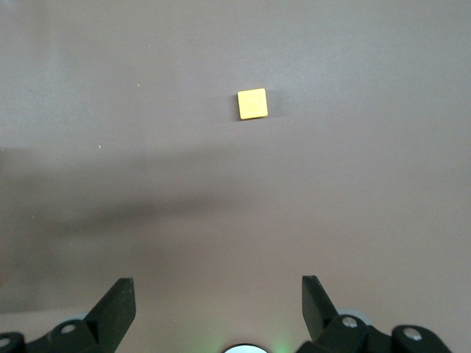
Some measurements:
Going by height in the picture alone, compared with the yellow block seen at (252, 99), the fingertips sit lower.
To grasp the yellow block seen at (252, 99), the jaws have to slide right.
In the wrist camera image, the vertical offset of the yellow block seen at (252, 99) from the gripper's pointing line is 16.1 cm up.
